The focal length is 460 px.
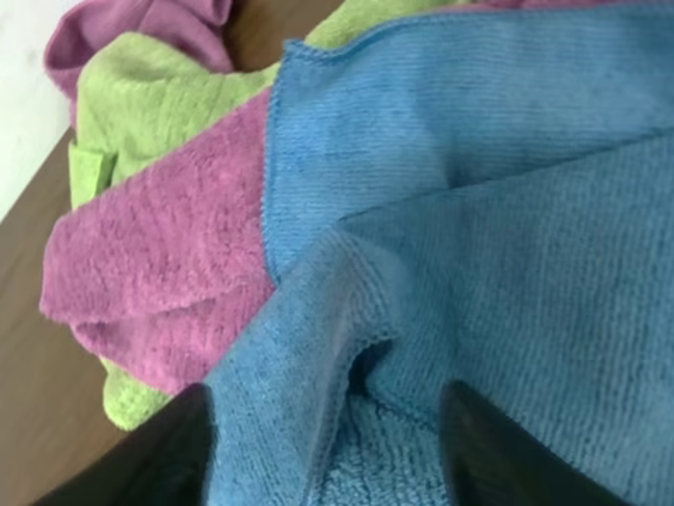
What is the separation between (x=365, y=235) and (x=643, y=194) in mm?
79

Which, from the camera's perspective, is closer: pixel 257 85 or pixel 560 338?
pixel 560 338

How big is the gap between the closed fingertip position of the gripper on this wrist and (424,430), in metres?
0.045

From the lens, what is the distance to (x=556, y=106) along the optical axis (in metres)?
0.138

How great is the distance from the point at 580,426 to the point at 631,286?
1.48 inches

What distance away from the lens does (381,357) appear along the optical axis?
12.9 cm

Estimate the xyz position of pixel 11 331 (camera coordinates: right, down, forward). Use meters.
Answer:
(-0.244, 0.058, 0.331)

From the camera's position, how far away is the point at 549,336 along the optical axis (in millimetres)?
123

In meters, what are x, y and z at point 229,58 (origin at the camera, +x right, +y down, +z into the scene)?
(-0.067, -0.121, 0.279)

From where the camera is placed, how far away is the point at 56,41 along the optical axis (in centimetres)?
31.3

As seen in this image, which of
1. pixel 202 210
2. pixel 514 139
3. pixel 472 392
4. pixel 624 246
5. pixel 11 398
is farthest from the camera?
pixel 11 398

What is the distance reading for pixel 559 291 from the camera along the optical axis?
12.4 cm

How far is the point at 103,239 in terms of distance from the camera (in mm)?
187

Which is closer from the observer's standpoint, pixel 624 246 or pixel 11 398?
pixel 624 246

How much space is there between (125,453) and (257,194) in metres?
0.121

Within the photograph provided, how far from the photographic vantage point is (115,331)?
21.6 centimetres

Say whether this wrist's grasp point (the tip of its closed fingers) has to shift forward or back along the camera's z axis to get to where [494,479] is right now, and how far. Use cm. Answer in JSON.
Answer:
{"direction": "back", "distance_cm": 2.7}

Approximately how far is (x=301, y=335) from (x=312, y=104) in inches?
3.14

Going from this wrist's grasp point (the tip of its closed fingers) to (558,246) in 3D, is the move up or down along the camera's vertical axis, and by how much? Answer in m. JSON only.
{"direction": "up", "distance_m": 0.036}

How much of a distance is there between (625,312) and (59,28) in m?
0.375

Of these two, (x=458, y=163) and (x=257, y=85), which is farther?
(x=257, y=85)

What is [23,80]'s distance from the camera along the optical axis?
0.347m

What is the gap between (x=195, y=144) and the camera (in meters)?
0.185

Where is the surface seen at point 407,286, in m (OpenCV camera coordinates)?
(0.021, 0.010, 0.136)

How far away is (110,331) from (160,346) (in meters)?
0.036

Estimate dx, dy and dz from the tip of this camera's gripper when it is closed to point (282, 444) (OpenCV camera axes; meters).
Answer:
(-0.013, 0.025, 0.046)

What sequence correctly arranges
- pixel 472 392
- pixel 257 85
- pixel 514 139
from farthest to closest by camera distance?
pixel 257 85
pixel 514 139
pixel 472 392
